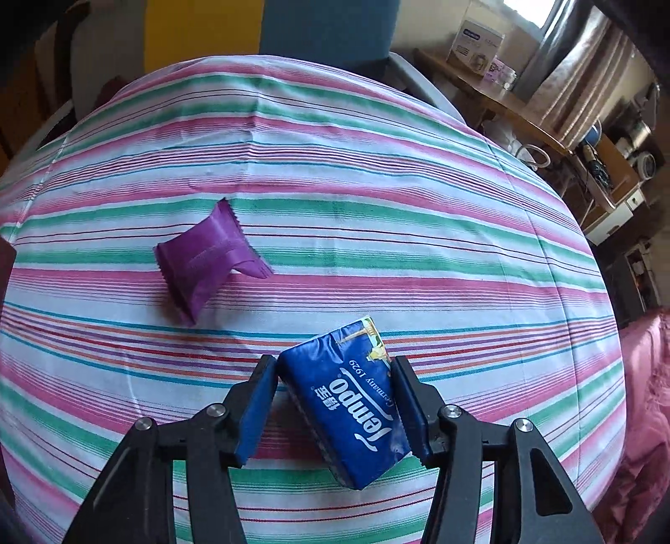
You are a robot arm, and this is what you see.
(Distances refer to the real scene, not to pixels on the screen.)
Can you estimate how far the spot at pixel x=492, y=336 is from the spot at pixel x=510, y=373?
3.4 centimetres.

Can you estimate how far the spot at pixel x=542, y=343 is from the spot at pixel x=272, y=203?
26.3 centimetres.

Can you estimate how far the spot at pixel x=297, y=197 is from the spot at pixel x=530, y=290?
23.0 centimetres.

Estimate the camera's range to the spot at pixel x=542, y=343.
17.5 centimetres.

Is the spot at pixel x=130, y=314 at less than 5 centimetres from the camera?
No.

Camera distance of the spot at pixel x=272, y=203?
18.1 centimetres.

